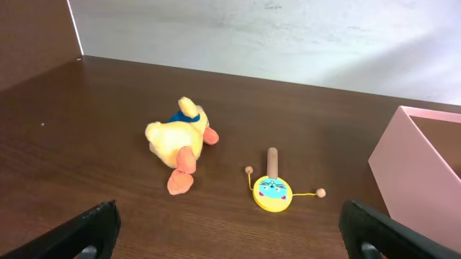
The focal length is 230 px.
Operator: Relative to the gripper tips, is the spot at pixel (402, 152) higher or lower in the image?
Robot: Higher.
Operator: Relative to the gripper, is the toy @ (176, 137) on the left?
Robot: Yep.
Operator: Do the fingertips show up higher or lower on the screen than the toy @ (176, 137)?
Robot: Lower.
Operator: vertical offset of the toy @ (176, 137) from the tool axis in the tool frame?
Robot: Down 2.8 inches.
